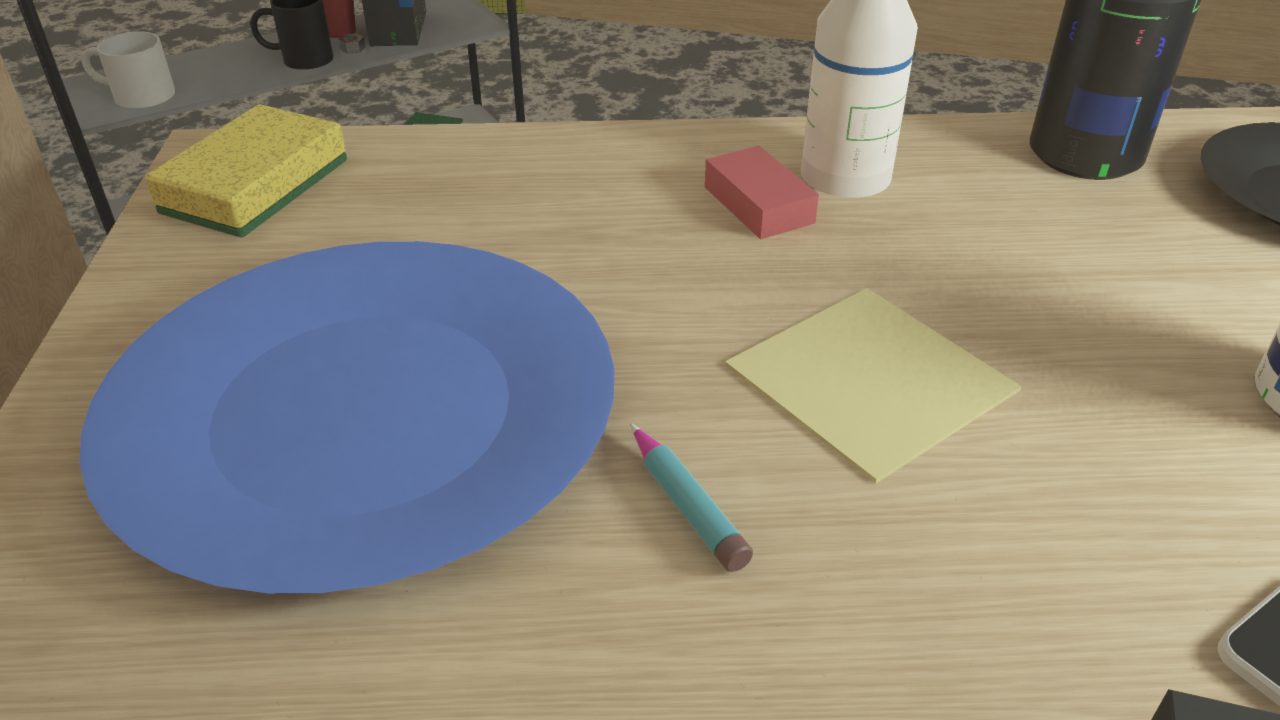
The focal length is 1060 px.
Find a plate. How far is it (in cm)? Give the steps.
Position in the image: (347, 417)
Edges: (84, 483), (609, 351)
Size in pixels = sqrt((609 - 84)**2 + (483 - 351)**2) = 541 px
Physical size ~ 24.9 cm
Depth = focal length * physical size / size in pixels = 1060 * 24.9 / 541 = 48.8 cm
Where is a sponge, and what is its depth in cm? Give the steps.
Position in the image: (247, 170)
Edges: (175, 218), (329, 121)
Size in pixels = sqrt((329 - 175)**2 + (218 - 121)**2) = 182 px
Physical size ~ 11.8 cm
Depth = focal length * physical size / size in pixels = 1060 * 11.8 / 182 = 68.7 cm
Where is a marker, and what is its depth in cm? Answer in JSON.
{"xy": [694, 503], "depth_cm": 47.0}
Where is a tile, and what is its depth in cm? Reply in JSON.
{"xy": [872, 382], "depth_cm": 54.9}
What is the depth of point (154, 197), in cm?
66.9
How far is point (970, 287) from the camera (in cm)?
61.7
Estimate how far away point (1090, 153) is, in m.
0.69
